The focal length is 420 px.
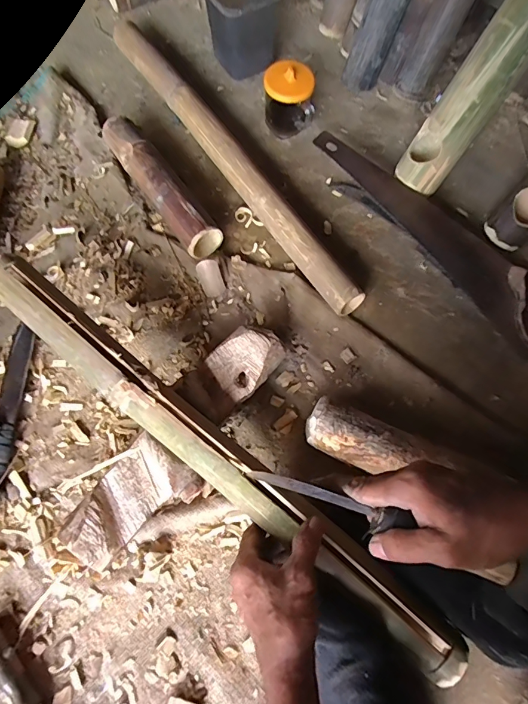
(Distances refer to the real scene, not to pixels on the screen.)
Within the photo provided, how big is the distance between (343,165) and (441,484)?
0.50m

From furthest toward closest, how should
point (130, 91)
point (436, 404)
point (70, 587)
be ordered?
point (130, 91) > point (436, 404) > point (70, 587)

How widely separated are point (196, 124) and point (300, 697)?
72.8 cm

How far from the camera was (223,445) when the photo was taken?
1.498ft

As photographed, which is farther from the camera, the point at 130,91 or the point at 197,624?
the point at 130,91

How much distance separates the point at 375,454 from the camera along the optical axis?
1.590 feet

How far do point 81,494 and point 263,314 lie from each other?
0.33 meters

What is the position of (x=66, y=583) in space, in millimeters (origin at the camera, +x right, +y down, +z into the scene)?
(-221, 259, 472)

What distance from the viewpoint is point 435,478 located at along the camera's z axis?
0.34 metres

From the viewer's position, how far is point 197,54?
77.0 centimetres

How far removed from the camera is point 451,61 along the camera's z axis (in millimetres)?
776

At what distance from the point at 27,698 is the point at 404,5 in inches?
39.60

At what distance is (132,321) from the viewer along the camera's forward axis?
1.933ft

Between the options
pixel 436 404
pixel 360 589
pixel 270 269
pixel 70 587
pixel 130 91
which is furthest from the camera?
pixel 130 91

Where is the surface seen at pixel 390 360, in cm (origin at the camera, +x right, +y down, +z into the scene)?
(17.4, 1.2, 57.7)

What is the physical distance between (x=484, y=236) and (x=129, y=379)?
0.55m

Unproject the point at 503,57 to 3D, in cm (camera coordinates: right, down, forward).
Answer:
(28.3, -34.9, 49.8)

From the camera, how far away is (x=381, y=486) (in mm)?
354

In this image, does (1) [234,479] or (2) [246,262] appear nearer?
(1) [234,479]

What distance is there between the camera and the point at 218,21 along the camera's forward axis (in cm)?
67.4

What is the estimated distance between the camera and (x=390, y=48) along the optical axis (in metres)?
0.69

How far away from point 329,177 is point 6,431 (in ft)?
1.96
